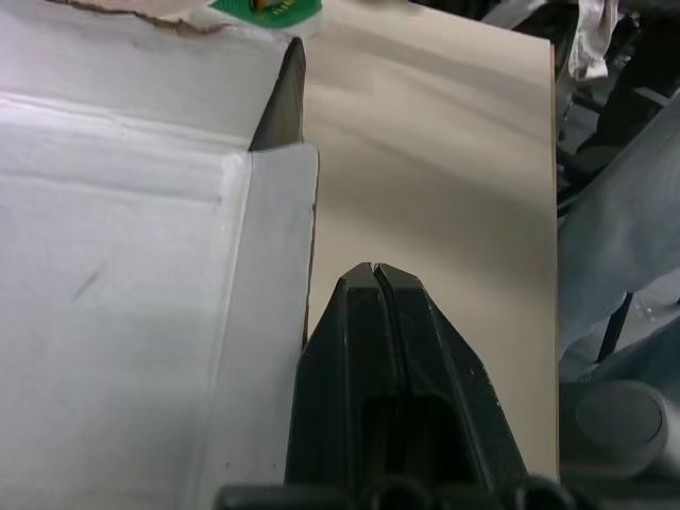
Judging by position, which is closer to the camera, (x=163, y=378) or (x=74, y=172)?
(x=163, y=378)

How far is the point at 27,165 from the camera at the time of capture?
162 mm

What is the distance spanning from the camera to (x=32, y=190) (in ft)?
0.506

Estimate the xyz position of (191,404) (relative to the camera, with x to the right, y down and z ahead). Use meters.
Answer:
(-0.042, 0.042, 0.117)

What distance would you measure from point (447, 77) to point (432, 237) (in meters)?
0.244

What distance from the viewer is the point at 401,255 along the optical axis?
203mm

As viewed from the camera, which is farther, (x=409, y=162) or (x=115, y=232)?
(x=409, y=162)

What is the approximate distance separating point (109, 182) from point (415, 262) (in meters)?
0.136

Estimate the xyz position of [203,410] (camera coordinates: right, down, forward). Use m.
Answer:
(-0.038, 0.043, 0.116)

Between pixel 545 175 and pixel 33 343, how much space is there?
0.981 ft

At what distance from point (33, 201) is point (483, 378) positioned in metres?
0.164

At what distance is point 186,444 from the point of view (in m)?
0.111

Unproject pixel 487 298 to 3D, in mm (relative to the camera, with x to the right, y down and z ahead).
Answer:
(68, 19, 195)

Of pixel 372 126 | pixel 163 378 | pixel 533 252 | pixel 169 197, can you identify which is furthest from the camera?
pixel 372 126

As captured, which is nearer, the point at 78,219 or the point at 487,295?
the point at 78,219

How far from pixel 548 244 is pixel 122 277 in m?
0.209

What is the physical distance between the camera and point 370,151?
0.886 ft

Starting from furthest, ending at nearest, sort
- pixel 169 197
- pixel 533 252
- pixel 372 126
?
pixel 372 126
pixel 533 252
pixel 169 197

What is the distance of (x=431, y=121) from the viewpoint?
1.045 ft

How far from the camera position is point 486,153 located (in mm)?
298

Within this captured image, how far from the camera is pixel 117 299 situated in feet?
0.435

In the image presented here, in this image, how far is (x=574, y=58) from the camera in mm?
830

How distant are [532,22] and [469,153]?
0.749m
